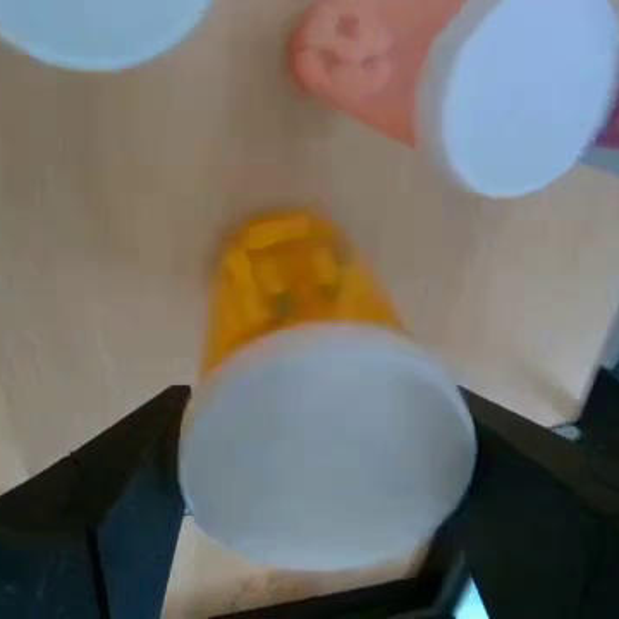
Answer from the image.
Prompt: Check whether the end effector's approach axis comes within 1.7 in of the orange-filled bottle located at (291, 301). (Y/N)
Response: Y

